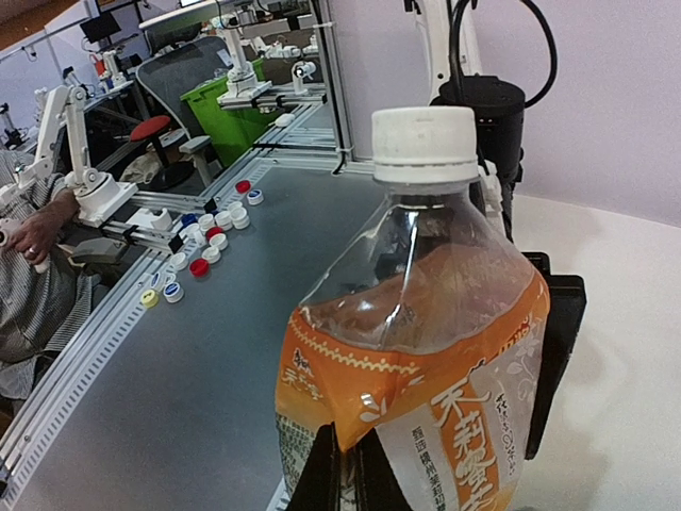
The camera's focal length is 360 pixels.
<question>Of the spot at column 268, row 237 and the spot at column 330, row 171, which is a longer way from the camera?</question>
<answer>The farther one is the spot at column 330, row 171.</answer>
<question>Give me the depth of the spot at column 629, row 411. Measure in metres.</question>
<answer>Approximately 0.297 m.</answer>
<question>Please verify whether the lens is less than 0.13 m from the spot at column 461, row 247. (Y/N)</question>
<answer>Y</answer>
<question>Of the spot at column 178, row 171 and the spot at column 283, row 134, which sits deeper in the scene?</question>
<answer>the spot at column 178, row 171</answer>
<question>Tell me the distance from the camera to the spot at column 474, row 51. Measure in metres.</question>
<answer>0.294 m or so.</answer>
